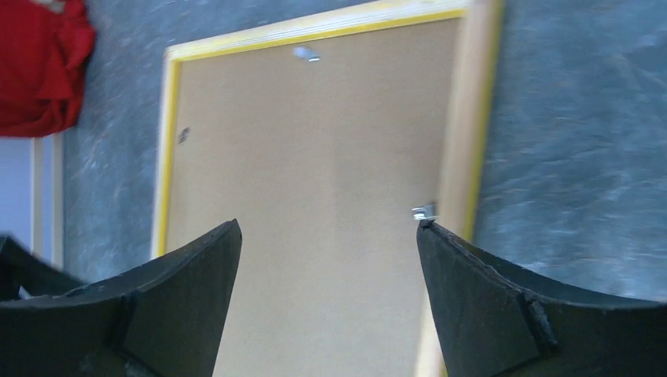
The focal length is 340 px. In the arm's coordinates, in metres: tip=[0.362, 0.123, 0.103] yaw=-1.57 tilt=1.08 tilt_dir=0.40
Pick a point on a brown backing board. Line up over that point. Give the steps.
Brown backing board: pixel (307, 156)
Going straight down, the gripper lands at: (410, 221)
Error right in the picture: about -0.087 m
Error up in the picture: about 0.051 m
Picture right, in the arm's axes = (cos(yaw), sin(yaw)) = (cos(-1.57), sin(-1.57)) = (0.001, -1.000)
Picture up, in the arm's axes = (-sin(yaw), cos(yaw)) = (1.000, 0.001)
Move = error right * picture right + error up * picture up = -0.087 * (0.001, -1.000) + 0.051 * (1.000, 0.001) = (0.051, 0.087) m
Goal = tip + move = (0.362, 0.123) + (0.051, 0.087) = (0.413, 0.210) m
Length of the move = sqrt(0.051^2 + 0.087^2) = 0.101 m
Lined up to begin with (within 0.02 m)? 0.101 >= 0.02, so no
